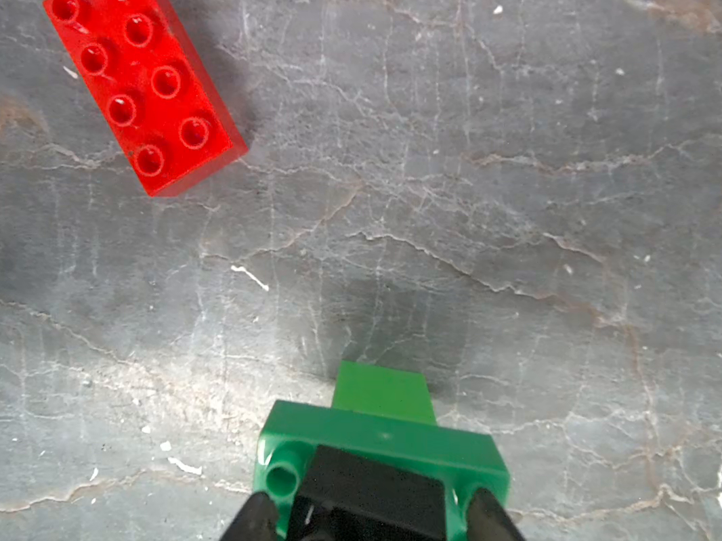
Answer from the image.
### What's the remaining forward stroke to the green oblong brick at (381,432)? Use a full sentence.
Counting only the direction the gripper points, the green oblong brick at (381,432) is ahead of the jaw tips by 0.023 m.

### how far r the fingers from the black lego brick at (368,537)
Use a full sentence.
Right now, the black lego brick at (368,537) is 0.006 m from the gripper tips.

